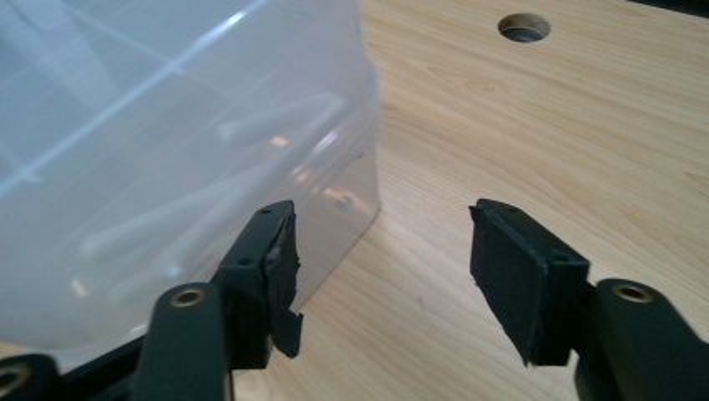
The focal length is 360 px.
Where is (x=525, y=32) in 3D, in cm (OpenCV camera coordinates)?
(17.6, -17.2, 37.0)

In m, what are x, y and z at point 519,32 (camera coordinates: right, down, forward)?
(0.170, -0.173, 0.371)

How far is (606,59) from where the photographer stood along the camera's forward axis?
1.077ft

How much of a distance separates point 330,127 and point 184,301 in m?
0.115

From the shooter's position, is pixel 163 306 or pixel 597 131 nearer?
pixel 163 306

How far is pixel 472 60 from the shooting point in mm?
349

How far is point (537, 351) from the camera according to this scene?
7.3cm

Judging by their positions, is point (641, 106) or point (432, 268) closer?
point (432, 268)

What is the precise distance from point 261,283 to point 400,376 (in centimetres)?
17.0

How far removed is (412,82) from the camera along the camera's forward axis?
0.342 metres

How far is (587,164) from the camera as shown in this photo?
0.890 feet

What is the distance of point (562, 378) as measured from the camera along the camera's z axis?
20.0cm

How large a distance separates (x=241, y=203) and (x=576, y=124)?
27.5cm

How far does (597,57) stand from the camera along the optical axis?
0.330 metres

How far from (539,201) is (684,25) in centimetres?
25.2

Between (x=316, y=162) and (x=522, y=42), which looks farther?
(x=522, y=42)

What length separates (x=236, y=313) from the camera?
0.236ft

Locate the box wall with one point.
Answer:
(168, 126)
